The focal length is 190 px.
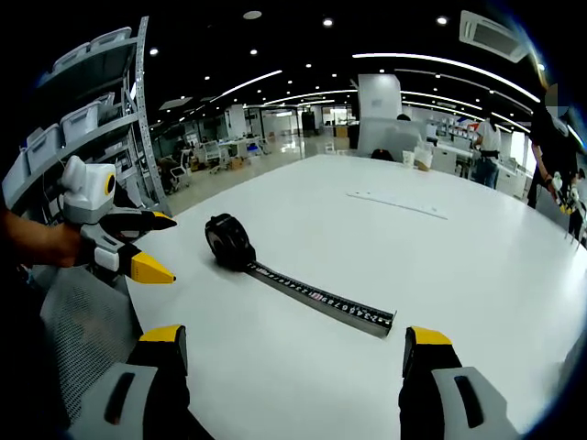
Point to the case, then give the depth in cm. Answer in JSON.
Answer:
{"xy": [230, 240], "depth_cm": 28.5}

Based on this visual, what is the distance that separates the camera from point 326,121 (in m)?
5.052

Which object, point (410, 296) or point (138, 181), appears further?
point (138, 181)

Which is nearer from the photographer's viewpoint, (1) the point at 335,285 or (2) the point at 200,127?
(1) the point at 335,285

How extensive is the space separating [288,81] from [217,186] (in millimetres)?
3864

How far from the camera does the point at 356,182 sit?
2.110 ft

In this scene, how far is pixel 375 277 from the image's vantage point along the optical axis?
270 millimetres

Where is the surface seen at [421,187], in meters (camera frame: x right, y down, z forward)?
(0.456, -0.169, 0.590)

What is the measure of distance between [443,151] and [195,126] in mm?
6484

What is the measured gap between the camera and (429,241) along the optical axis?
1.072 feet

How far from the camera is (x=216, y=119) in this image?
474.3 cm

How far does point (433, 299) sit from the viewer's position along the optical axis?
0.707ft

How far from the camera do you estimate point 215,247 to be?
0.312 meters

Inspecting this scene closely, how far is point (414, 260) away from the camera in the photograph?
288mm

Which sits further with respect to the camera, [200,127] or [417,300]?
[200,127]

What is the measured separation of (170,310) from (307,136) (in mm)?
5667

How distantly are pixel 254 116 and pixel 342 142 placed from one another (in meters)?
2.720

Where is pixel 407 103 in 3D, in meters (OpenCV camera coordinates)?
(3.552, -4.175, 4.405)
